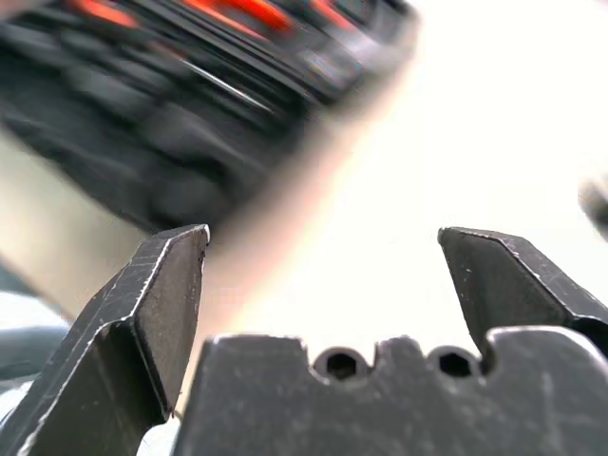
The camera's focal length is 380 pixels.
closest between the spot at column 230, row 101 and the spot at column 552, row 279	The spot at column 552, row 279
real distance the spot at column 552, row 279 to the spot at column 323, row 46	28 cm
foreground pick, the spot at column 323, row 46 vs the spot at column 559, row 298	The spot at column 559, row 298
3D dist the spot at column 162, row 373 to the spot at column 559, row 298	7 cm
sensor-to-spot at column 253, row 107 distance	27 cm
the spot at column 162, row 373 z distance from camera	6 cm
the spot at column 546, row 276 depth from viewpoint	6 cm
